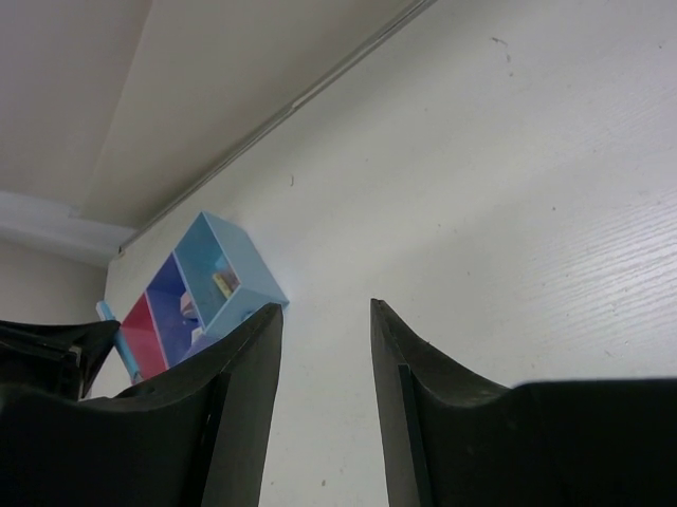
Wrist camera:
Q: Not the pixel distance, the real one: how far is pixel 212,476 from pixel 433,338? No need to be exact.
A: The direct distance between pixel 212,476 and pixel 433,338 works out to 0.32 m.
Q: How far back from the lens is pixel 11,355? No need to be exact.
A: Relative to the camera, pixel 11,355 sits at a depth of 0.38 m.
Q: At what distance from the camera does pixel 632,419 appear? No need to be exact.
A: The camera is separated from pixel 632,419 by 0.03 m.
